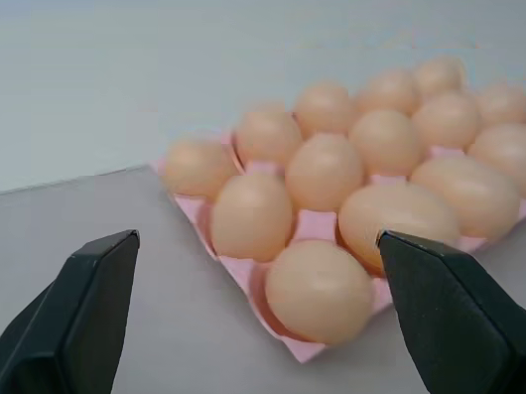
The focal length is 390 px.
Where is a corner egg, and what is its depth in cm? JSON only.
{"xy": [320, 290], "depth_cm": 15.0}
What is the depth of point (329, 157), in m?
0.20
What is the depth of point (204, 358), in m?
0.17
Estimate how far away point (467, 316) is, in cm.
6.9
